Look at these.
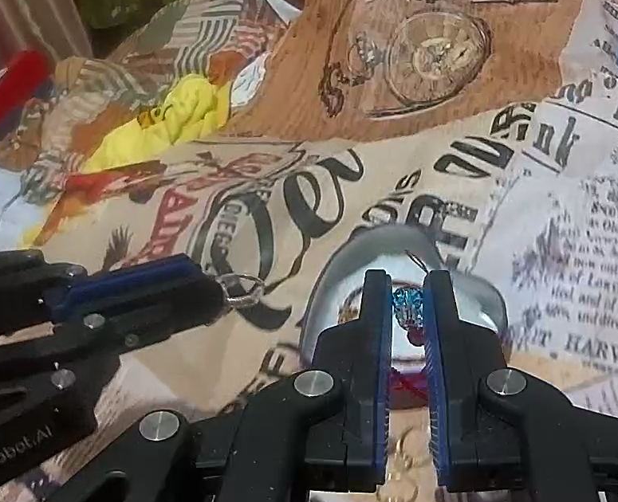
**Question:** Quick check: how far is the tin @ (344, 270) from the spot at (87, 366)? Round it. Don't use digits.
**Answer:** Seventeen centimetres

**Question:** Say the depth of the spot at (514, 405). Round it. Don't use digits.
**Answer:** Seven centimetres

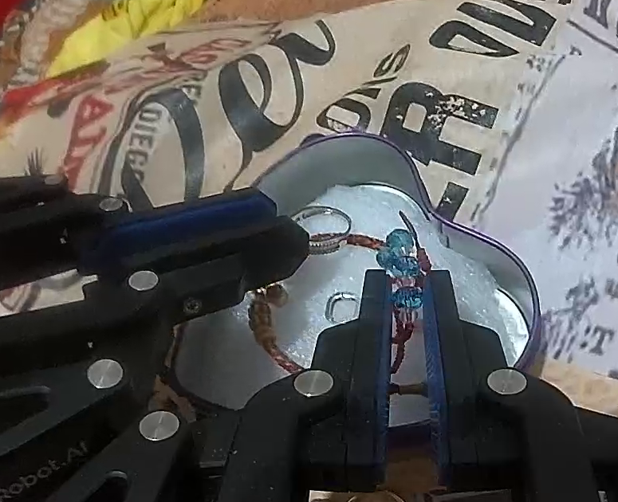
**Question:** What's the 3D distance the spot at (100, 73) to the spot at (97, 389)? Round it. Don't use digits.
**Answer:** Thirty-three centimetres

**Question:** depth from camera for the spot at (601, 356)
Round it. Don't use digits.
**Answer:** Thirteen centimetres

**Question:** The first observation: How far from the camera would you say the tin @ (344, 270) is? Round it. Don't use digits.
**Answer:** Twenty-seven centimetres

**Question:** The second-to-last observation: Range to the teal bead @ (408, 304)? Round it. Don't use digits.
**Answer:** Twelve centimetres

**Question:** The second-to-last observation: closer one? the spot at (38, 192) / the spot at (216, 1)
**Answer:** The spot at (38, 192)

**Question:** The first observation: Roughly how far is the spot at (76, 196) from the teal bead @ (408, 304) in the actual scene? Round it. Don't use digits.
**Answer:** Forty centimetres

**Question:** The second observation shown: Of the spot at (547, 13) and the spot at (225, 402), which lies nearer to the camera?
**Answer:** The spot at (225, 402)

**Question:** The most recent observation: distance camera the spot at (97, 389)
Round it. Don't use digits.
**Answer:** Eight centimetres

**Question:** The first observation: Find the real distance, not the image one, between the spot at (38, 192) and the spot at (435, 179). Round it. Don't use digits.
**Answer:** Seventy-one centimetres

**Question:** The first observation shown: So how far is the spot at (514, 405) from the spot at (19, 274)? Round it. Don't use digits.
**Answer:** Seventeen centimetres

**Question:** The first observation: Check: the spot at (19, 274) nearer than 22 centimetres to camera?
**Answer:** Yes

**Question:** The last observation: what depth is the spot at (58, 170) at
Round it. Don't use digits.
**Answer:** Twenty-six centimetres

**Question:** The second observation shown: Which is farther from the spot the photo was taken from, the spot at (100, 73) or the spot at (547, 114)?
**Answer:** The spot at (100, 73)

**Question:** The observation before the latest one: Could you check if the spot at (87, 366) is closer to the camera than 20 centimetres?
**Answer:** Yes

